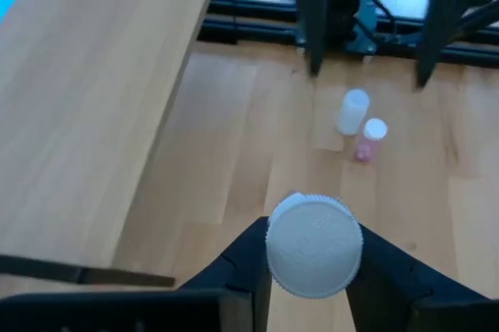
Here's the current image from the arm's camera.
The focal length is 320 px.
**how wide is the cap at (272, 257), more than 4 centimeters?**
no

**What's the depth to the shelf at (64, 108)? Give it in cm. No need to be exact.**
about 28 centimeters

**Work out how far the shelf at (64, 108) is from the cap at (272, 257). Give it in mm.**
about 285 millimeters

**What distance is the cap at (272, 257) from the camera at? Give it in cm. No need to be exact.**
about 8 centimeters

